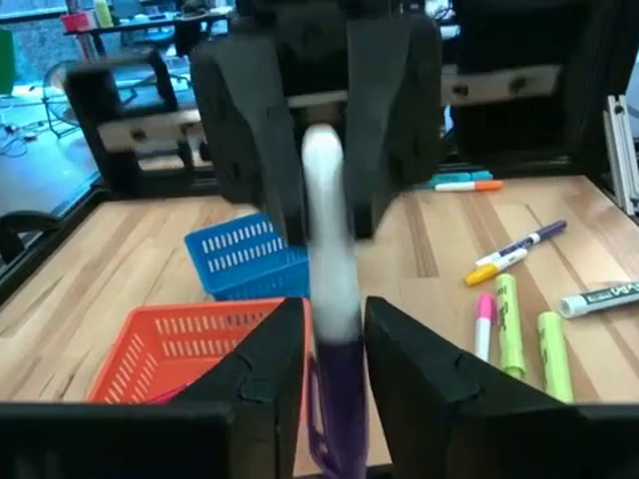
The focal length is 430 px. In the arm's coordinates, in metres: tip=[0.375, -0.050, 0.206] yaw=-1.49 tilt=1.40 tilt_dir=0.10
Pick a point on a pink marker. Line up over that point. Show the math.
Pink marker: at (485, 300)
Spot straight below the gripper: (336, 319)
Offset right in the image: about 0.136 m
Offset up in the image: about 0.233 m
Image right, in the arm's axes = (cos(yaw), sin(yaw)) = (cos(-1.49), sin(-1.49)) = (0.081, -0.997)
Image up, in the arm's axes = (-sin(yaw), cos(yaw)) = (0.997, 0.081)
Move = offset right * image right + offset up * image up = 0.136 * (0.081, -0.997) + 0.233 * (0.997, 0.081) = (0.243, -0.117) m
Target = tip + move = (0.375, -0.050) + (0.243, -0.117) = (0.618, -0.167) m
Length of the move = sqrt(0.243^2 + (-0.117)^2) = 0.270 m
Already lined up (within 0.02 m)? 0.270 >= 0.02, so no
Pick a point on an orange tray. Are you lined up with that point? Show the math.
Orange tray: at (177, 338)
Spot straight below the gripper: (336, 319)
Offset right in the image: about -0.142 m
Offset up in the image: about 0.202 m (measured in the arm's xy plane; from this camera angle, the point appears below the landing spot)
Image right, in the arm's axes = (cos(yaw), sin(yaw)) = (cos(-1.49), sin(-1.49)) = (0.081, -0.997)
Image up, in the arm's axes = (-sin(yaw), cos(yaw)) = (0.997, 0.081)
Move = offset right * image right + offset up * image up = -0.142 * (0.081, -0.997) + 0.202 * (0.997, 0.081) = (0.190, 0.158) m
Target = tip + move = (0.375, -0.050) + (0.190, 0.158) = (0.565, 0.108) m
Length of the move = sqrt(0.190^2 + 0.158^2) = 0.247 m
Lined up (within 0.02 m)? 0.247 >= 0.02, so no
